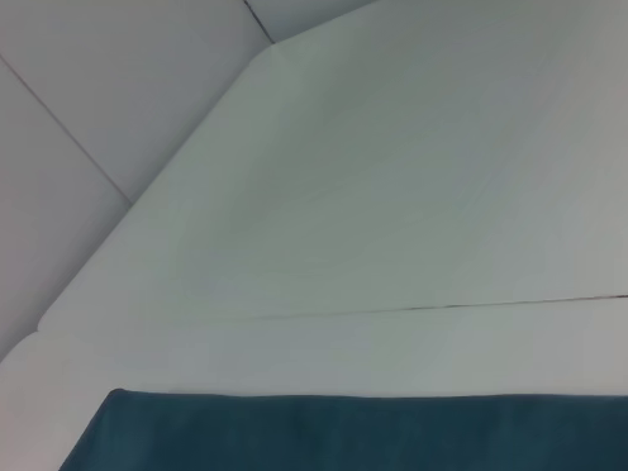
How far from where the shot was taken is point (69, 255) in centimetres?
100.4

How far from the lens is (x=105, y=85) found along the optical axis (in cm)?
105.6

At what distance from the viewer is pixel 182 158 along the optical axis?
42.66 inches

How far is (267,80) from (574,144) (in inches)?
25.28

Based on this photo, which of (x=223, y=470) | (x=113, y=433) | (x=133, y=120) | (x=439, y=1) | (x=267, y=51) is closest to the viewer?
(x=223, y=470)

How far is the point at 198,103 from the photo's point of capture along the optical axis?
1.17 meters

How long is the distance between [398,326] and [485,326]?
0.07m

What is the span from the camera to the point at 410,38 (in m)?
0.91

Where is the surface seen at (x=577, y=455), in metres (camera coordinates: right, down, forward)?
(0.124, 0.103, 0.367)

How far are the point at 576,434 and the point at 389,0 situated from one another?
80.8 centimetres

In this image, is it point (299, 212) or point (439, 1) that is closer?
point (299, 212)

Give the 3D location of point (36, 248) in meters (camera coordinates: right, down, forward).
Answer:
(-0.352, 0.017, 0.970)

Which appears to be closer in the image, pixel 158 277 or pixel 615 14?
pixel 615 14

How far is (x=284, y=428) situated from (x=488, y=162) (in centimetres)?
26.3

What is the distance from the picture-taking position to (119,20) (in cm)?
107.7

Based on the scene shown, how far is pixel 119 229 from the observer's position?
1.01 m

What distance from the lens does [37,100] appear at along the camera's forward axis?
0.98m
